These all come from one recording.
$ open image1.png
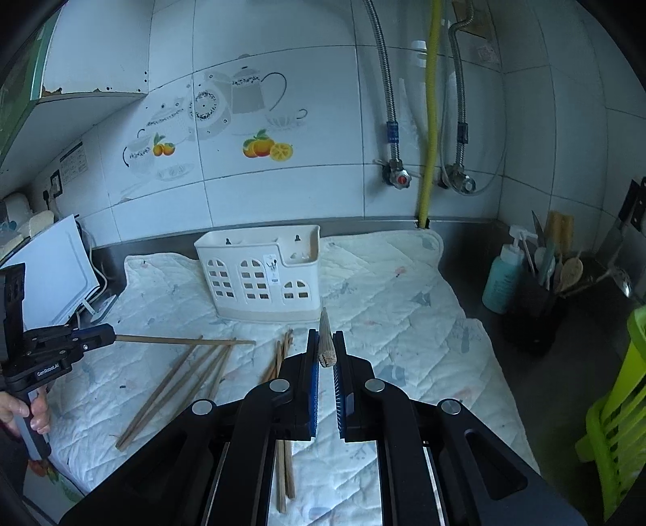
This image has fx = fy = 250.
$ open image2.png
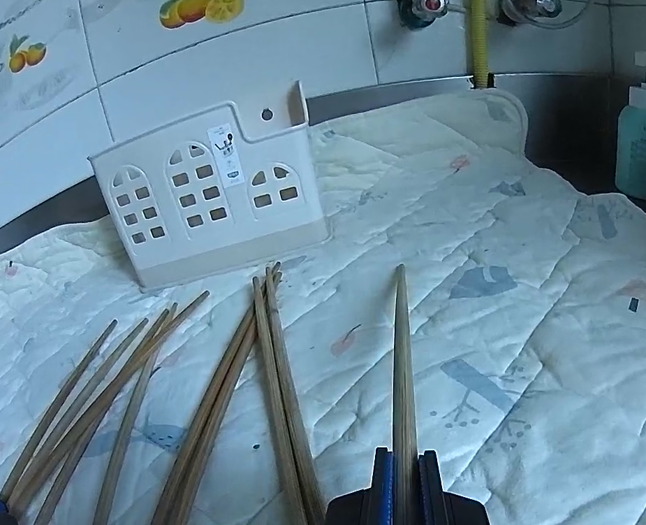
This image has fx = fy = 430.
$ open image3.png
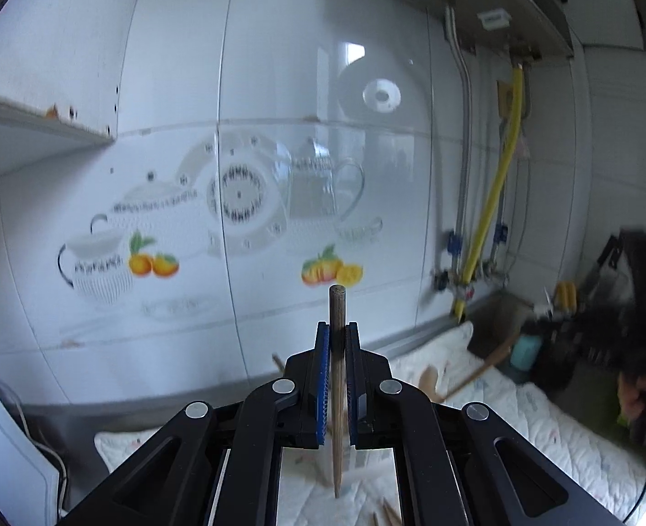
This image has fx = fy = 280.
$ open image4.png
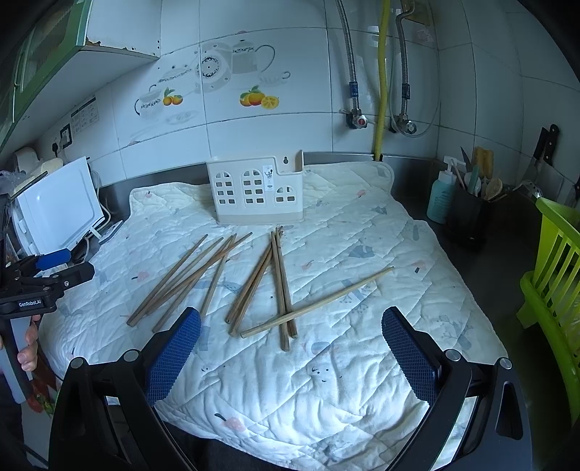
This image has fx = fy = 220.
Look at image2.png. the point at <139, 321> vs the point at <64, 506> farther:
point at <139, 321>
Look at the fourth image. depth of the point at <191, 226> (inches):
18.7
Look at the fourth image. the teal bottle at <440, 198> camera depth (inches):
16.5
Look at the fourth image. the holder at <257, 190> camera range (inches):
16.8
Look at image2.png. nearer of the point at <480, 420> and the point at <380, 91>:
point at <480, 420>
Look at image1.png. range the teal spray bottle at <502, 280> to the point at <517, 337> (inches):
4.1
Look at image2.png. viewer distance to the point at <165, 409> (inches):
9.2
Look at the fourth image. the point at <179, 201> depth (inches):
22.9
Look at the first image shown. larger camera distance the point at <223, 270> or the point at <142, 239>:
point at <142, 239>
